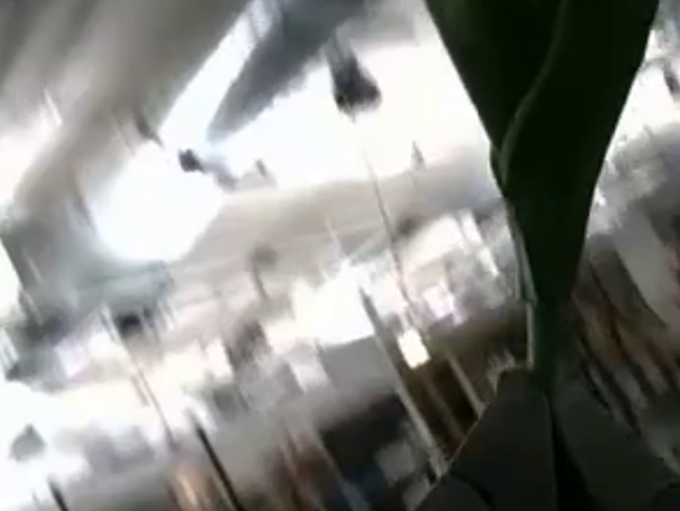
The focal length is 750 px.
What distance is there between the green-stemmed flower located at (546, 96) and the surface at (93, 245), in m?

3.79 metres.

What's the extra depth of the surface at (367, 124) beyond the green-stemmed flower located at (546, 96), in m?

4.12 metres.

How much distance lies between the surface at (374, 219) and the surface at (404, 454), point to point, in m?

1.43 metres.

